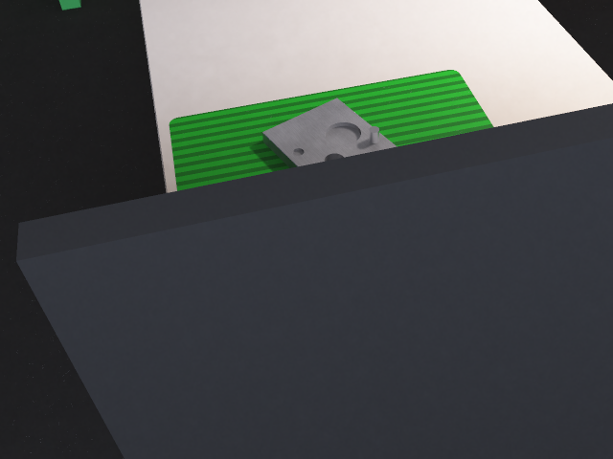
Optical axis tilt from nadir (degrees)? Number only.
43

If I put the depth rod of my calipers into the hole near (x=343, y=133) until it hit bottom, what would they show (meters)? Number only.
0.007

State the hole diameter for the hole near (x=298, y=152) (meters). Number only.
0.016

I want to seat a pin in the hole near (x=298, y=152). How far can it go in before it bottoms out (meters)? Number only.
0.004

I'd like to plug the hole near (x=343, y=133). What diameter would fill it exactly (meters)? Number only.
0.050

